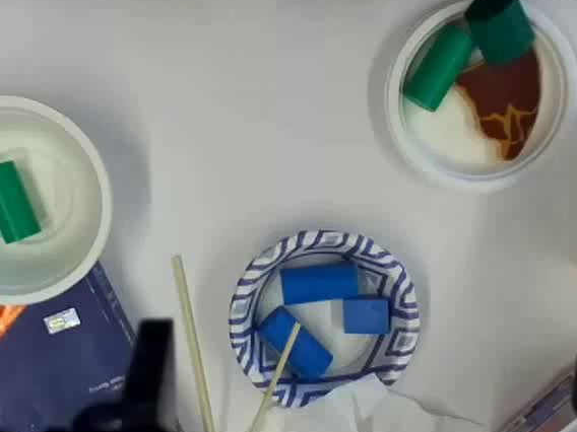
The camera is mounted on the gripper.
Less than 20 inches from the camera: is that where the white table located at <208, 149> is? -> no
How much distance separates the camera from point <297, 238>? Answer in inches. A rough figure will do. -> 23
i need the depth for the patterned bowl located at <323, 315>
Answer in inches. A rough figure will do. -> 25
